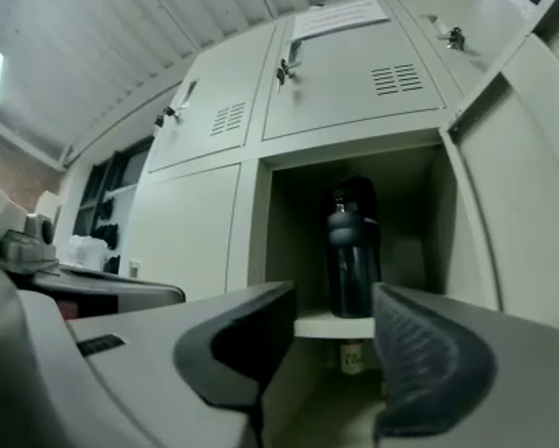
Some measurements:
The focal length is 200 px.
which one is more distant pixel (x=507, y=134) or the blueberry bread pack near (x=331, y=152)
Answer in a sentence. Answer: I can't spot any blueberry bread pack.
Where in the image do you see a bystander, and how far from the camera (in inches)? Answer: This photo doesn't show any bystander.
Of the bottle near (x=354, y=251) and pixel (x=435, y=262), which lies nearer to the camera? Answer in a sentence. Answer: The bottle near (x=354, y=251) is closest.
